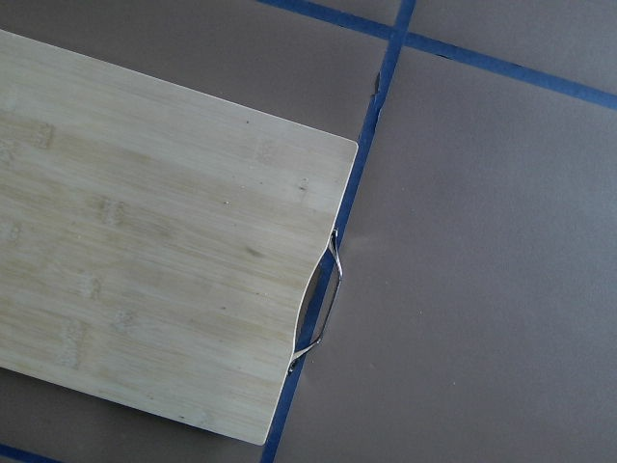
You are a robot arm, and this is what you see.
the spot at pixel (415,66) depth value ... 333 mm
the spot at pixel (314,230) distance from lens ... 333 mm
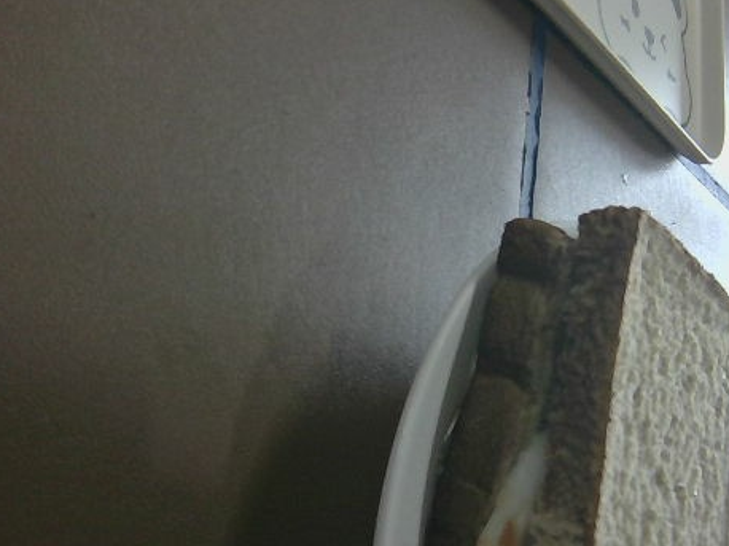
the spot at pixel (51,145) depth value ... 142 mm
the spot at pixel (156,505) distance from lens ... 150 mm
